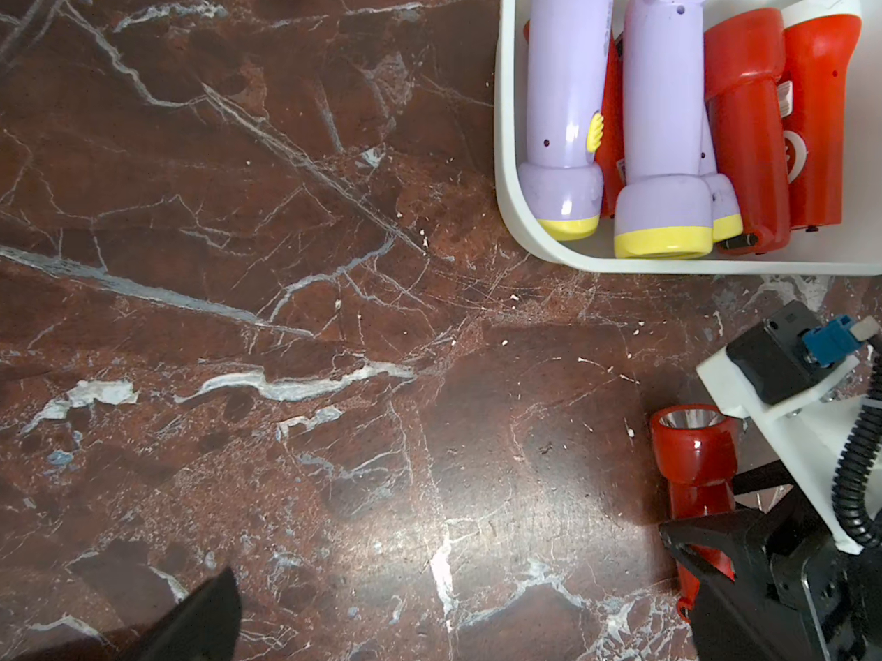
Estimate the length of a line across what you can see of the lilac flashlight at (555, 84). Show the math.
Real span ~ 3.5 cm
Endpoints: (527, 84), (603, 85)
Span in pixels = sqrt((603 - 527)**2 + (85 - 84)**2) = 76 px
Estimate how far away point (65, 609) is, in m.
0.244
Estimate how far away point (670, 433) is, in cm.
26.0
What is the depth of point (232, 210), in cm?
25.1
